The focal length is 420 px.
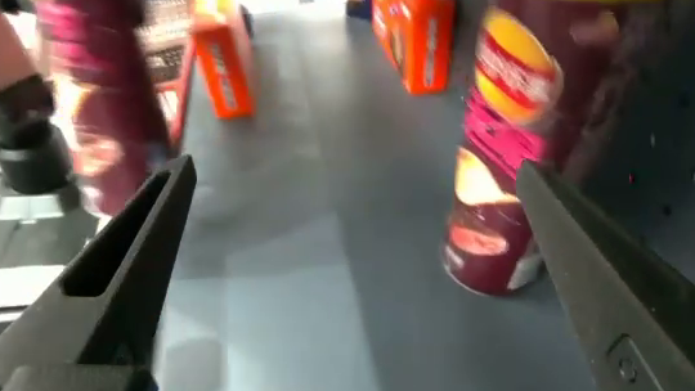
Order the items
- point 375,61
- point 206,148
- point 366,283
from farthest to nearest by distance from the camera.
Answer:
point 375,61 > point 206,148 > point 366,283

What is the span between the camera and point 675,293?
0.079m

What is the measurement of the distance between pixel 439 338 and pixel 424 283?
0.045 metres

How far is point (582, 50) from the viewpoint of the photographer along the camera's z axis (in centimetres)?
17.8

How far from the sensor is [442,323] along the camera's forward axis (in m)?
0.296

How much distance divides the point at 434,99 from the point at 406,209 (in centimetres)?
17.7

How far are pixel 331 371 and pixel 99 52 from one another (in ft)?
0.758

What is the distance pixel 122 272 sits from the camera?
8.0cm

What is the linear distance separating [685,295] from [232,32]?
40.7cm

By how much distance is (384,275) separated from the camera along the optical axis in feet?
1.074

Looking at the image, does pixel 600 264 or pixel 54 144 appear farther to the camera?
pixel 54 144

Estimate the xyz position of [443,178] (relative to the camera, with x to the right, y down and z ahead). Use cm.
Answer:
(9.0, -1.7, 40.3)

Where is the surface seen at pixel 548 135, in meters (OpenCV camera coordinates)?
(0.097, -0.029, 0.208)

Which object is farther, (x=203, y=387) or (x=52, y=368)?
(x=203, y=387)

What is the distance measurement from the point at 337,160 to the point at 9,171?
38.5 centimetres

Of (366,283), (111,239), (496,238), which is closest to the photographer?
(111,239)

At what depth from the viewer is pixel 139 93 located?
236 mm

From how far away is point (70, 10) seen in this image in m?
0.196

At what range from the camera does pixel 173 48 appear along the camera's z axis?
692 mm

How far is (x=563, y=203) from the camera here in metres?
0.102

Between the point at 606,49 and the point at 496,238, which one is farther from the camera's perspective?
the point at 496,238

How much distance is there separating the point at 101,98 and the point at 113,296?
190 millimetres

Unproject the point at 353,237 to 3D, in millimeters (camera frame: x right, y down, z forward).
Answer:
(4, 35, 356)
